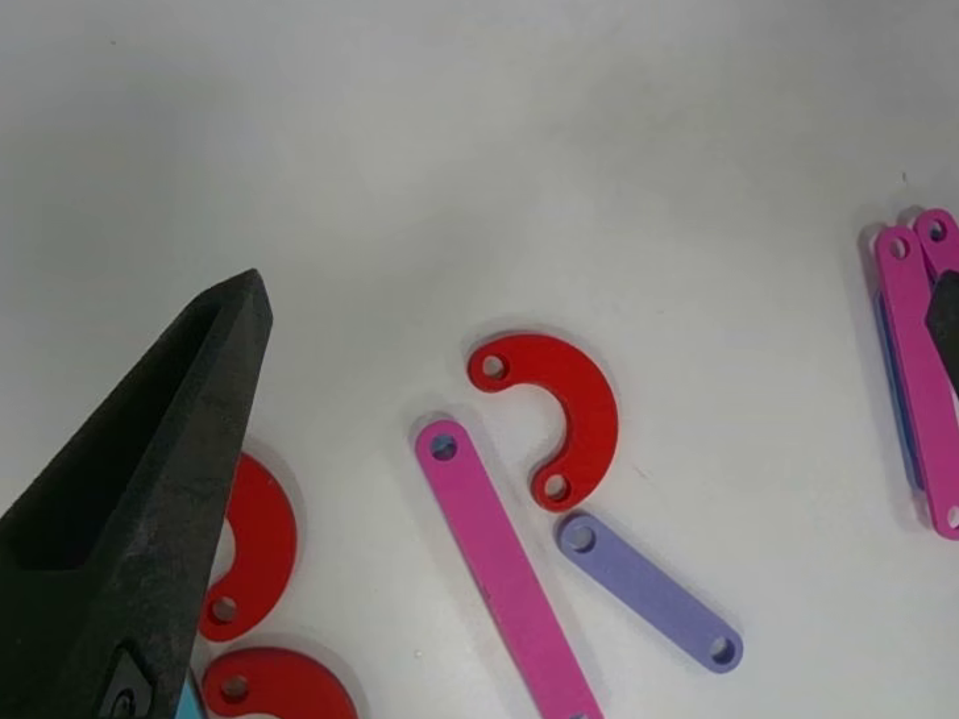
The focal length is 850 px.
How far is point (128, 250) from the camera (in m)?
0.298
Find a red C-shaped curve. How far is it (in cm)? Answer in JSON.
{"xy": [246, 593], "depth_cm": 29.1}
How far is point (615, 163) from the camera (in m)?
0.337
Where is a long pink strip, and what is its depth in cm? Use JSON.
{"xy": [901, 266], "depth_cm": 34.8}
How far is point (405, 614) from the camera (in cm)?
30.7
